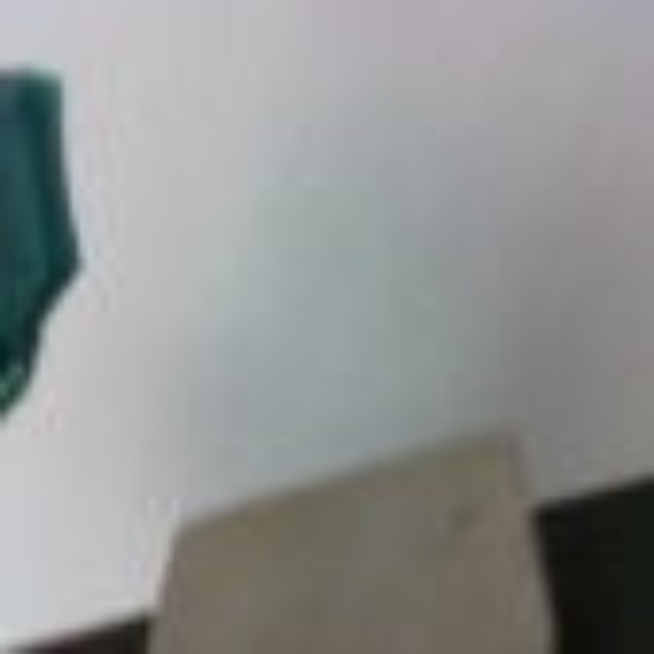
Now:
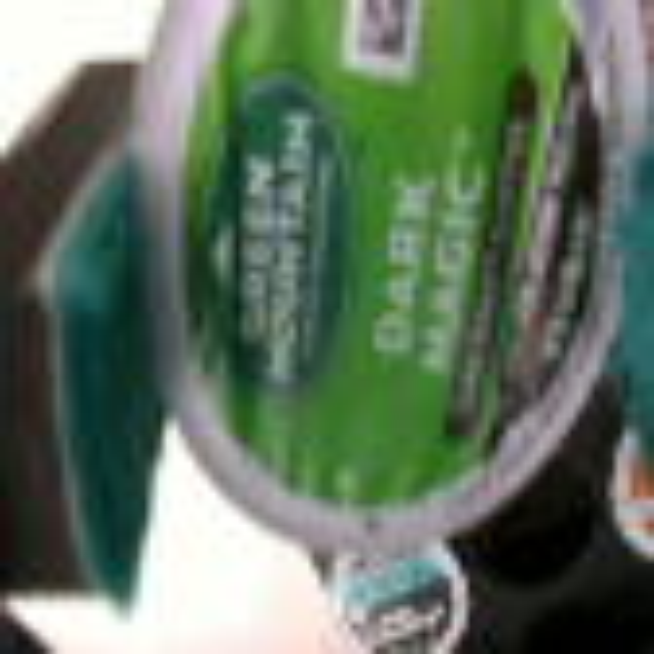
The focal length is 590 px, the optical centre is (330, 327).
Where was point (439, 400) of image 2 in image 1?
out of view
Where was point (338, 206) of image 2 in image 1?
out of view
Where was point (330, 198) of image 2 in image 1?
out of view
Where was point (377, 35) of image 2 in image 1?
out of view
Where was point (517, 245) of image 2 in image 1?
out of view
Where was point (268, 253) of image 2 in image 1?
out of view
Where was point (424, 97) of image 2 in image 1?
out of view
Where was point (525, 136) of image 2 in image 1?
out of view
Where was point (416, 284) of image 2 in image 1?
out of view
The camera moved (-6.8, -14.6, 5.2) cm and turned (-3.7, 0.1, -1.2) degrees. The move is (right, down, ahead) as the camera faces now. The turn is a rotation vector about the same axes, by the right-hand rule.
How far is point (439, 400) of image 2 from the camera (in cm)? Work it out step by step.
Match in image 1: out of view, so can't triangulate
Depth ≈ 10.1 cm
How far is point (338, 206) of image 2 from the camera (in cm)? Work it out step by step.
Match in image 1: out of view, so can't triangulate
Depth ≈ 8.3 cm
